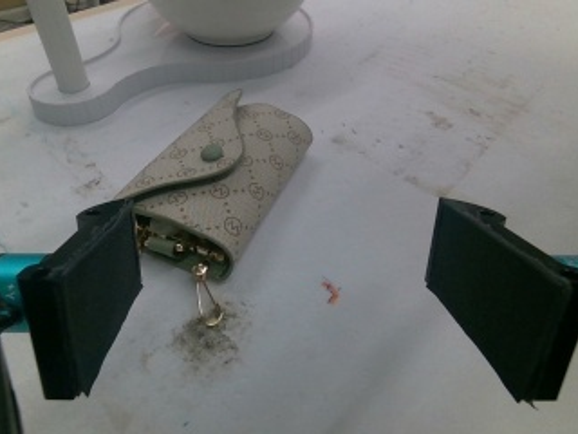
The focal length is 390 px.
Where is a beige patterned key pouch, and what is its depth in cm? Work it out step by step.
Location: (205, 190)
Edge pixels: (167, 150), (266, 213)
Apparent size = sqrt((266 - 167)**2 + (213 - 150)**2) = 117 px
Real size ~ 5.7 cm
Depth = focal length * real size / apparent size = 390 * 5.7 / 117 = 19.0 cm
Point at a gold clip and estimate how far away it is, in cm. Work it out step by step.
Location: (199, 268)
Edge pixels: (196, 266), (215, 325)
Apparent size = sqrt((215 - 196)**2 + (325 - 266)**2) = 62 px
Real size ~ 2.6 cm
Depth = focal length * real size / apparent size = 390 * 2.6 / 62 = 16.4 cm
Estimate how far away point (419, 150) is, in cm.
23.9
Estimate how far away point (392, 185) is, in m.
0.217
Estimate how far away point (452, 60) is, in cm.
32.6
